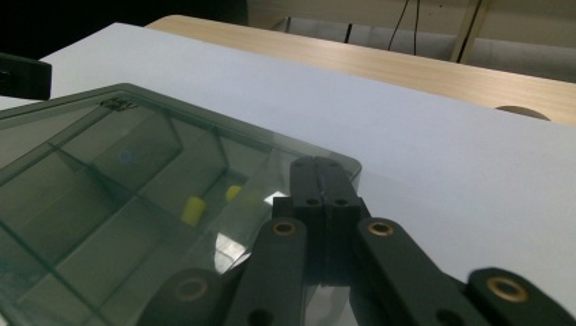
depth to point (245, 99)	28.2 centimeters
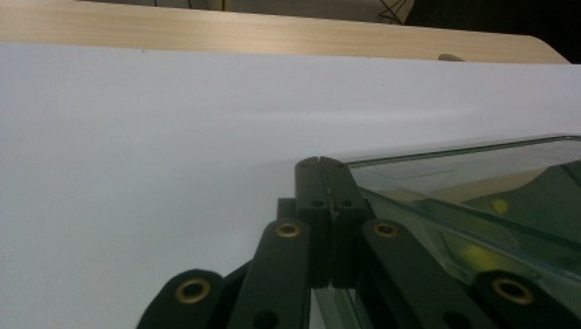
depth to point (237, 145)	19.4 centimeters
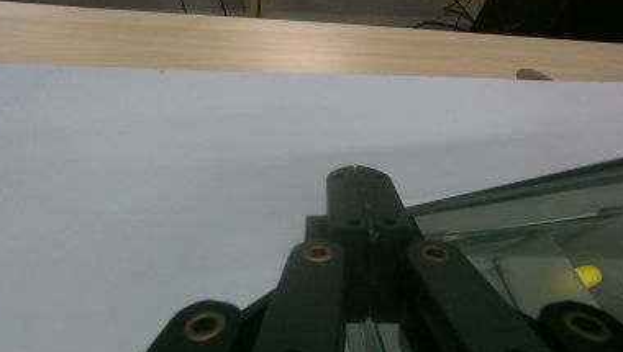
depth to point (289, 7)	154.3 centimeters
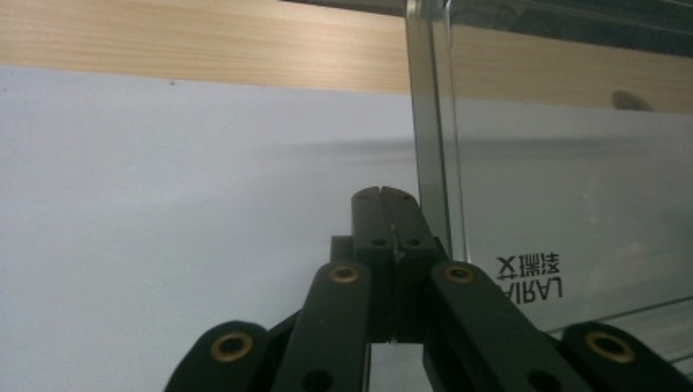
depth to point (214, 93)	15.9 centimeters
